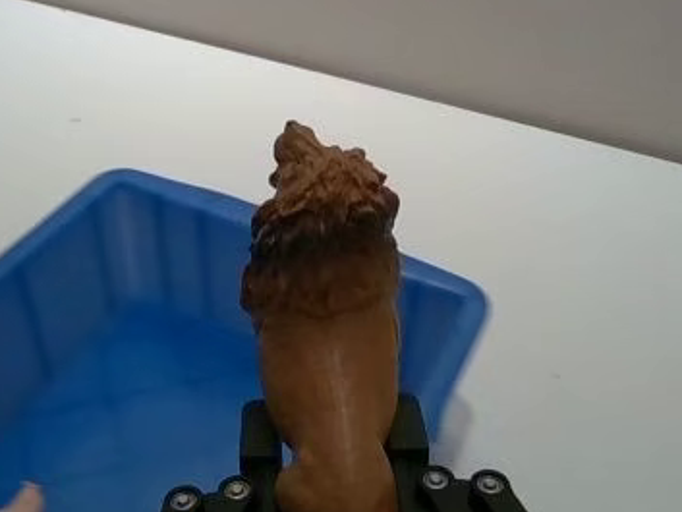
Camera distance of the surface at <541, 408>?
roughly 34.6 cm

Tell me how much more distant the surface at <147, 8> is than the surface at <659, 441>.
roughly 26.5 cm

Give the depth of the surface at <304, 72> relative to the camera.
roughly 55.5 cm

